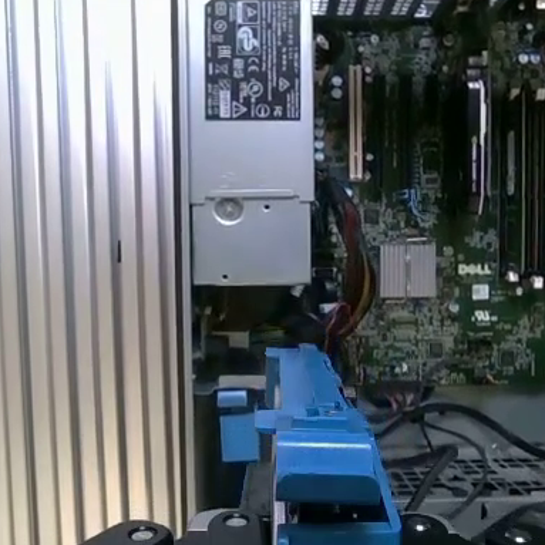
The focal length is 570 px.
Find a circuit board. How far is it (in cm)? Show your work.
Pixel: (488, 312)
Edge pixels: (512, 22), (520, 383)
Size in pixels = √((520 - 512)² + (383 - 22)²) = 361 px
True size ≈ 28.6 cm
Depth = focal length · true size / size in pixels = 570 · 28.6 / 361 = 45.2 cm
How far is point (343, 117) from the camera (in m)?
0.438
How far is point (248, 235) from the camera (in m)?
0.302
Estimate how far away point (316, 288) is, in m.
0.425
